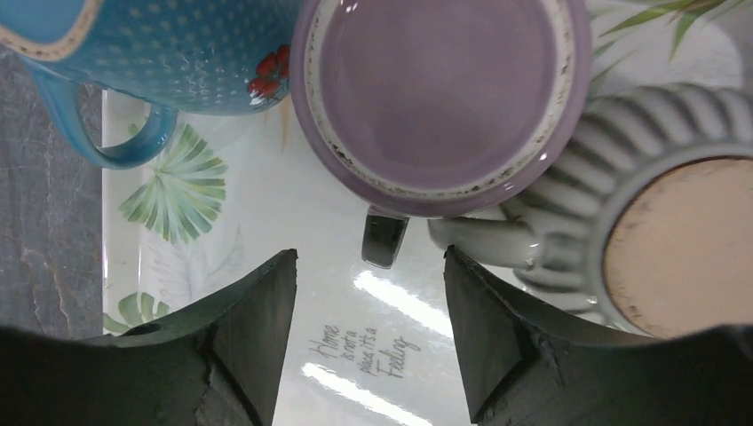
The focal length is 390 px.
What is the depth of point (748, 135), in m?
0.11
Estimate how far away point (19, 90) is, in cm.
22.2
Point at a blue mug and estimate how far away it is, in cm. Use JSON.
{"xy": [192, 55], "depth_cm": 12.0}
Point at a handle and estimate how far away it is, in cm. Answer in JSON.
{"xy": [385, 226], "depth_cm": 16.6}
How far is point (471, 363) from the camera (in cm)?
10.9
